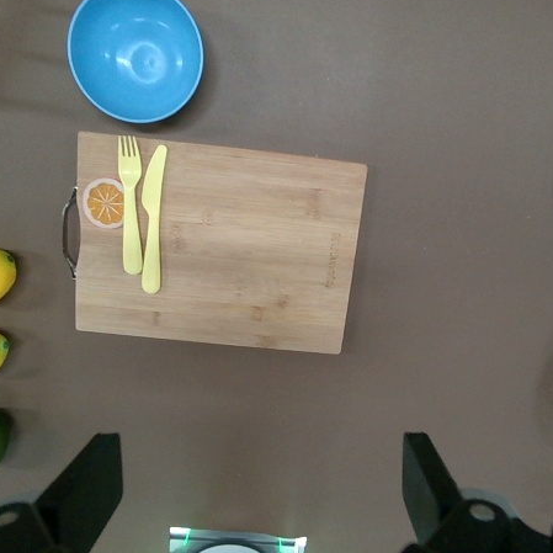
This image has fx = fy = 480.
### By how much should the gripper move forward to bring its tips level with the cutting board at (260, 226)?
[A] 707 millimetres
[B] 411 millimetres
B

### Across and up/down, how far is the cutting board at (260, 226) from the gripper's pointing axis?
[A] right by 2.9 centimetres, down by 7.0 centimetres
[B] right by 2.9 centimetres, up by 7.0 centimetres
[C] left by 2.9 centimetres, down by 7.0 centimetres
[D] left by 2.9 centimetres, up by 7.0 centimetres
D

